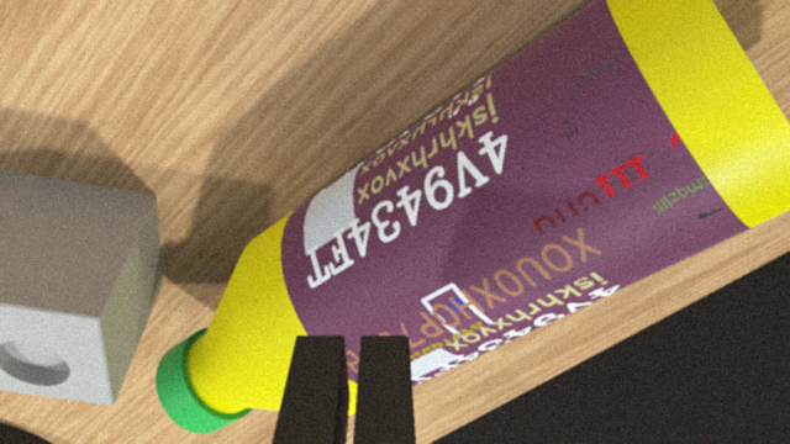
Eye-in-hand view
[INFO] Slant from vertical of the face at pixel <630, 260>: 78 degrees
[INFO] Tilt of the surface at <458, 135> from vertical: 13 degrees
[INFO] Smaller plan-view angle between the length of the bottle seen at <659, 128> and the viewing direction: 45 degrees
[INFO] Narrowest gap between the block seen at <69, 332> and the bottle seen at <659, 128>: 0.008 m
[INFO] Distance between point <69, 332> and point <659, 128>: 0.146 m
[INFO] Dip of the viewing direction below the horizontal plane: 48 degrees
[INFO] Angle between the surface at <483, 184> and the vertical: 42 degrees
